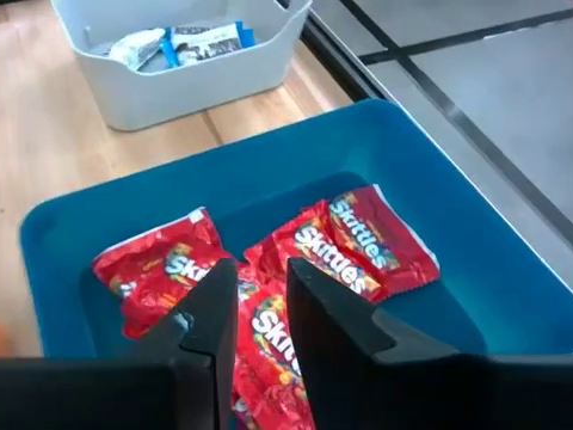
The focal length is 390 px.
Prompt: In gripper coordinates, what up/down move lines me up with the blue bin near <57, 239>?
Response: down by 4.0 cm

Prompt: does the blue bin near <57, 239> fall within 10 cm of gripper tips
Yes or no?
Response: no

